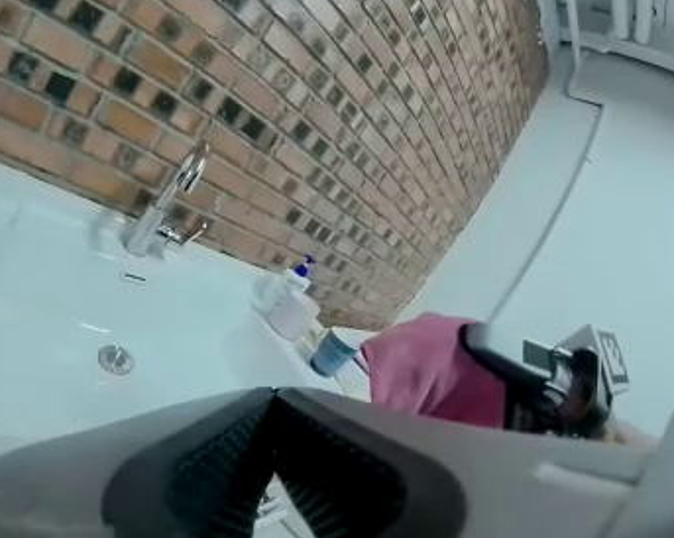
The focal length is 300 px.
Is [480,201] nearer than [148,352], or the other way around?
[148,352]

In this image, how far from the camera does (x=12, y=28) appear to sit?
0.188 m

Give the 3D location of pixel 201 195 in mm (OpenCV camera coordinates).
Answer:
(-293, -161, 587)

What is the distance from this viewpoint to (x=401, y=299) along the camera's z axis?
1.485m

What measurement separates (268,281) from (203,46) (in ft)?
1.939

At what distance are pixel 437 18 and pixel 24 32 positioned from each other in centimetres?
98.4

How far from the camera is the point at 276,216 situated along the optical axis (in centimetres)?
75.1

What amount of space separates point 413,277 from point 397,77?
91.7 cm

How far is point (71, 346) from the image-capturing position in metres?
0.282

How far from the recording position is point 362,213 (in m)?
0.950

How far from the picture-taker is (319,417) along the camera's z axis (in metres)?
0.086

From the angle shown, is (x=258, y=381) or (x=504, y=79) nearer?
(x=258, y=381)

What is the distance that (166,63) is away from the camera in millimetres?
387

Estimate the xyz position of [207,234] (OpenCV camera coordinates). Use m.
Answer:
(-0.305, -0.079, 0.653)

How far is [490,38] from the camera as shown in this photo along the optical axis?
0.879 metres

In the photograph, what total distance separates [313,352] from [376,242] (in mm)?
527

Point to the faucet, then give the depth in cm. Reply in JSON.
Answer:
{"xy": [164, 205], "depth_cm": 47.1}

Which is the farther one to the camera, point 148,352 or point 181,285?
point 181,285
